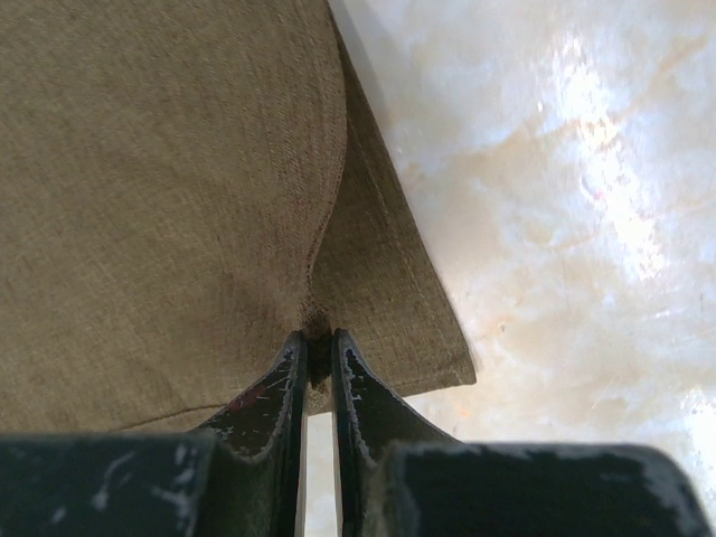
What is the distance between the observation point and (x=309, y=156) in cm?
18.5

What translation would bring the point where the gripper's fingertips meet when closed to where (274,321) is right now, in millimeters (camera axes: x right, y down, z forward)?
(-26, 2, 60)

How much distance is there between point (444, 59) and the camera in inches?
6.43

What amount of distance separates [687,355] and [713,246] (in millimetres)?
42

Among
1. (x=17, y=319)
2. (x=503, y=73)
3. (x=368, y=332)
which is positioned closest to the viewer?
(x=503, y=73)

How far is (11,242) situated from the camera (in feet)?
0.737

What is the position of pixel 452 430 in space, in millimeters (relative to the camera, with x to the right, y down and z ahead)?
(42, 72, 218)

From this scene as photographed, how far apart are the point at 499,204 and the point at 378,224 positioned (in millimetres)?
45

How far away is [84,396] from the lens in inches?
9.96

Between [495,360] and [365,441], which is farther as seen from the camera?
[495,360]

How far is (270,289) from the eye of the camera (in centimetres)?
20.6

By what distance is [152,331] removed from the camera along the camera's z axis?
0.229 meters

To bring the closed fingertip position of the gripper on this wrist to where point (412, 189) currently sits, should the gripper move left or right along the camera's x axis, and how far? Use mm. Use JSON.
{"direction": "right", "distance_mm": 31}

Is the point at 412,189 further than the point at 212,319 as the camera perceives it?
No

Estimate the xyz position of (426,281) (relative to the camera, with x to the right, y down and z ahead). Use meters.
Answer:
(0.027, 0.005, 0.194)

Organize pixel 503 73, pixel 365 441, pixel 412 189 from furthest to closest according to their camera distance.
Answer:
pixel 412 189
pixel 503 73
pixel 365 441

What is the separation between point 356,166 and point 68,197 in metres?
0.132

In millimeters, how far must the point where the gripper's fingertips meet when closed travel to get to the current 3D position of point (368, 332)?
63

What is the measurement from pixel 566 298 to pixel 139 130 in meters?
0.181

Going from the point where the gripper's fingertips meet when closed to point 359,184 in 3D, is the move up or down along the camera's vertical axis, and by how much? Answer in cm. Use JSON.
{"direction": "up", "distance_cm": 5.4}

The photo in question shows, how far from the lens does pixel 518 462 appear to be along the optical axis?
0.108 feet

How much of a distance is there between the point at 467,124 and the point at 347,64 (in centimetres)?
4.7

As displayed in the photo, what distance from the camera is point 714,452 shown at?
0.194 m

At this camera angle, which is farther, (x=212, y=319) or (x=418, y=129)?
(x=212, y=319)

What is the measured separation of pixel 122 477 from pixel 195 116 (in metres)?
0.181

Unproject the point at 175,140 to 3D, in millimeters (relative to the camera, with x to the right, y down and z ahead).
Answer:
(-75, -52, 194)

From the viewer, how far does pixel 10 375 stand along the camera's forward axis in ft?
0.846
